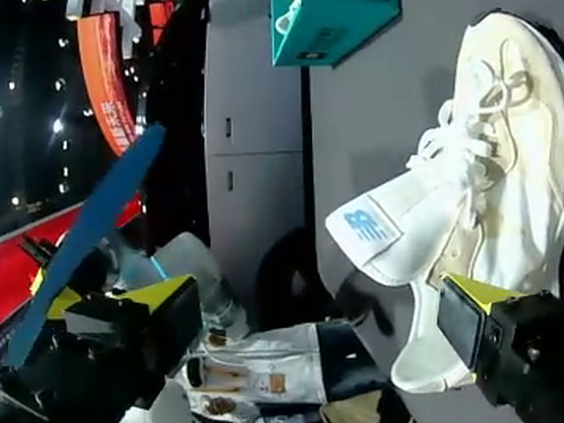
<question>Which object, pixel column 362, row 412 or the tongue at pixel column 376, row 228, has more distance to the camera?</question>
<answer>Pixel column 362, row 412.</answer>
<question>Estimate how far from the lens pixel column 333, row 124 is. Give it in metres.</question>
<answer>~0.779 metres.</answer>
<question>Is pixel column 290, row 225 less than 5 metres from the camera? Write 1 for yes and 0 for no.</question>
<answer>1</answer>
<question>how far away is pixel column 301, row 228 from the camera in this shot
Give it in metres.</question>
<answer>~2.732 metres.</answer>
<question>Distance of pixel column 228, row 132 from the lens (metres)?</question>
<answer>~2.535 metres.</answer>
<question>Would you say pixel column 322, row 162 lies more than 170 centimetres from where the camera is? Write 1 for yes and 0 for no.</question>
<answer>0</answer>
